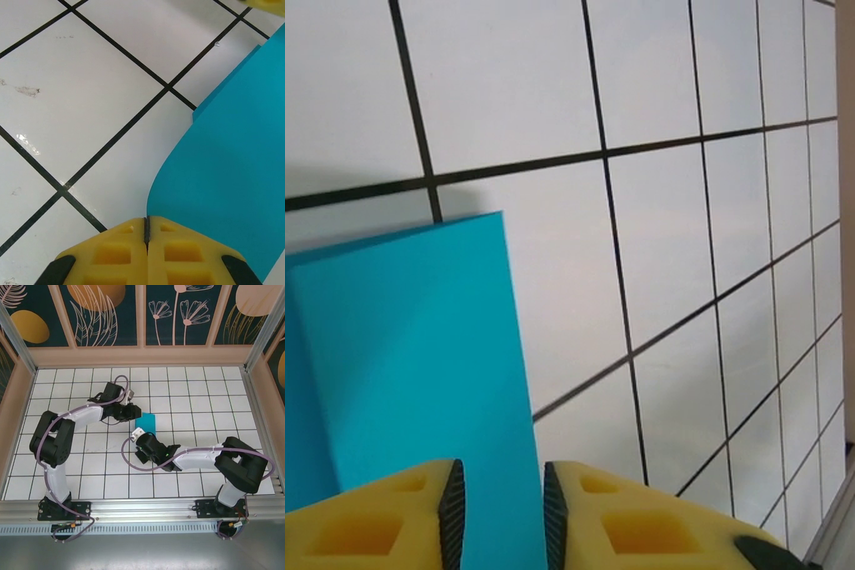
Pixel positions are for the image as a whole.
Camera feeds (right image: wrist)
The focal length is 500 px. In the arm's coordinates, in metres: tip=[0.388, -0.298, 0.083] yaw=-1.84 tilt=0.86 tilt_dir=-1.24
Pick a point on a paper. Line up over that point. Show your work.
Paper: pixel (413, 350)
Going straight down, the gripper lands at: (384, 434)
Gap right in the picture ≈ 0.010 m
Gap up in the picture ≈ 0.020 m
Picture right, in the arm's axes = (cos(yaw), sin(yaw)) = (cos(-1.84), sin(-1.84)) = (-0.266, -0.964)
Picture up, in the arm's axes = (-sin(yaw), cos(yaw)) = (0.964, -0.266)
Move = gap right × picture right + gap up × picture up = 0.010 × (-0.266, -0.964) + 0.020 × (0.964, -0.266) = (0.017, -0.015) m
New position = tip + move = (0.388, -0.298) + (0.017, -0.015) = (0.405, -0.313) m
Length of the move = √(0.017² + (-0.015)²) = 0.023 m
Lined up before moving (within 0.02 m)? 0.023 ≥ 0.02, so no
